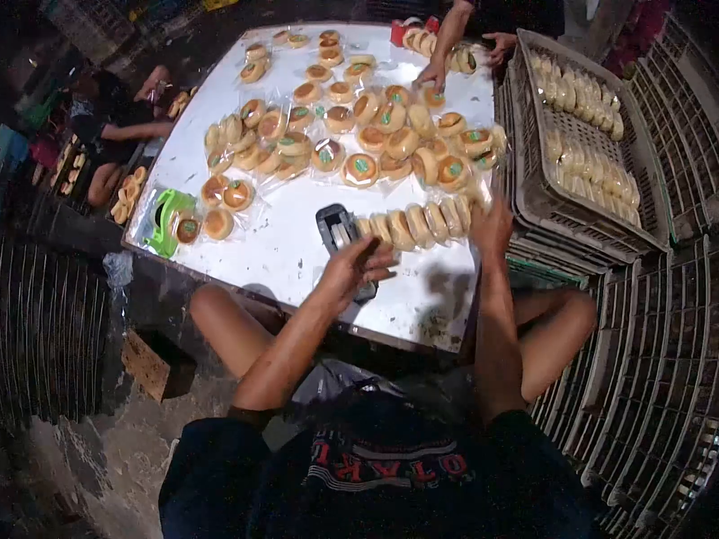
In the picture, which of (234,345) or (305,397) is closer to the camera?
(305,397)

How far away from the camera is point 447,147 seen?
64.0 cm

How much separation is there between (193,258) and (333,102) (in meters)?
0.624

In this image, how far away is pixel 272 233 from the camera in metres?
0.683

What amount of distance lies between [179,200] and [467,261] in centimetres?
76.8

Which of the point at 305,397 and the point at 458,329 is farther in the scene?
the point at 458,329

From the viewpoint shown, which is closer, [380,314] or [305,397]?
[305,397]

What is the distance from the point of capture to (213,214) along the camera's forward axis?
0.667 meters

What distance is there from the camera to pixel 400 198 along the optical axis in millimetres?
652

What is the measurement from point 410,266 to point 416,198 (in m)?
0.169

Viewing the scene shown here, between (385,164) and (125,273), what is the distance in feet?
3.949

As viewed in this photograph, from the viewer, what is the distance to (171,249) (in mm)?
680

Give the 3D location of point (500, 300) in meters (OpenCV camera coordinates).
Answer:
(0.244, 0.054, 0.433)

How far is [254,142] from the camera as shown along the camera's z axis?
706 mm

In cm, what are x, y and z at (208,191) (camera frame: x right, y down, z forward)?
(-42.7, -22.6, 68.1)

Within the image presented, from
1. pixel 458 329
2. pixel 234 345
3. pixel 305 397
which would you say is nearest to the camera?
pixel 305 397

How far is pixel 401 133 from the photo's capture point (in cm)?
60.5

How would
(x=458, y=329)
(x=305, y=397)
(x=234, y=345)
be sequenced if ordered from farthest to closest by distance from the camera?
(x=458, y=329), (x=234, y=345), (x=305, y=397)

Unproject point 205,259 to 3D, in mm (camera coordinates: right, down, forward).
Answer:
(-426, -28, 684)

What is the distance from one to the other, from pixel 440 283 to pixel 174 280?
982 millimetres

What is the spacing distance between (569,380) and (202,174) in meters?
1.323

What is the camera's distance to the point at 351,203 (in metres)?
0.665

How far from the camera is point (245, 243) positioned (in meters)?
0.682
